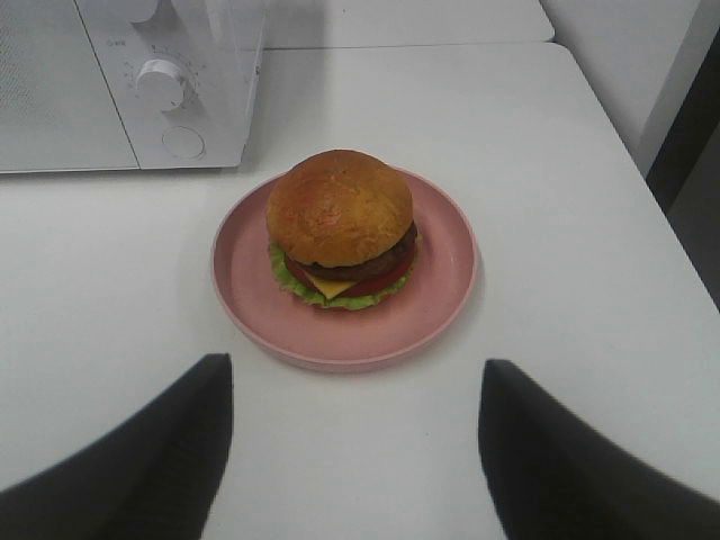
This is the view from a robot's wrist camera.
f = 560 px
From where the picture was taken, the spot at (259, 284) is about 43.8 centimetres away.
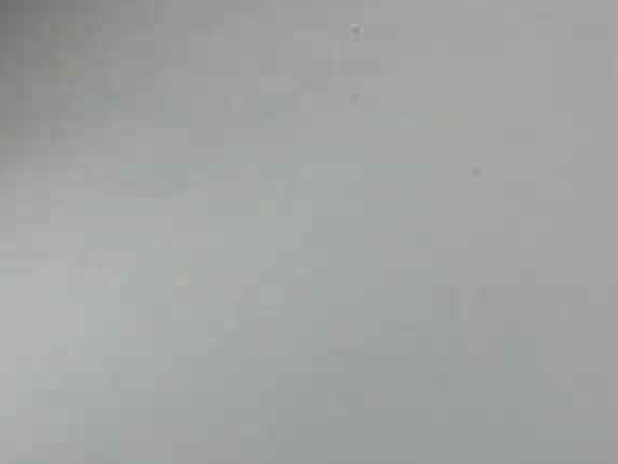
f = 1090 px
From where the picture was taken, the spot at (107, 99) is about 25.5 centimetres away.
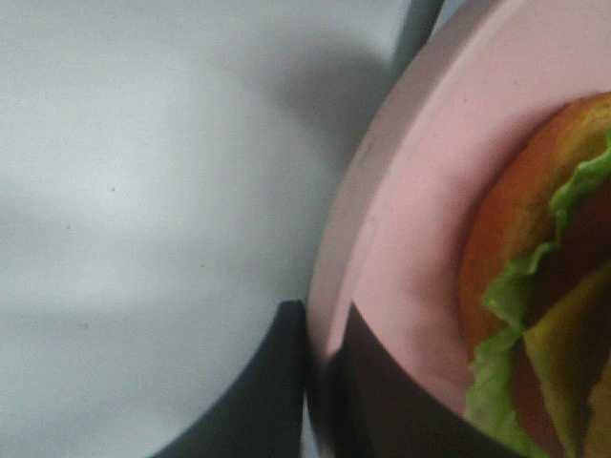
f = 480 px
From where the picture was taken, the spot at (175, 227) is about 16.7 centimetres away.
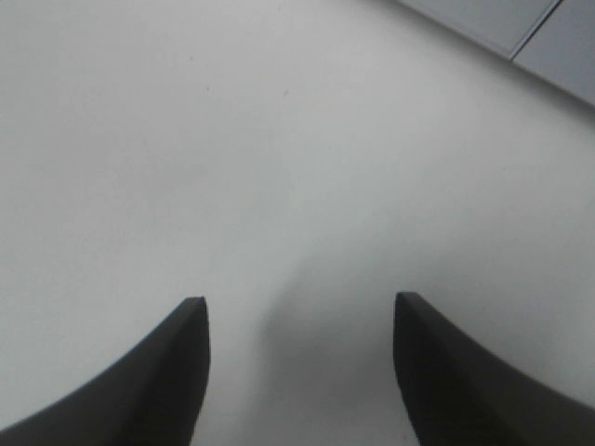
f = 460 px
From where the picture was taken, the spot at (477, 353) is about 8.9 centimetres away.
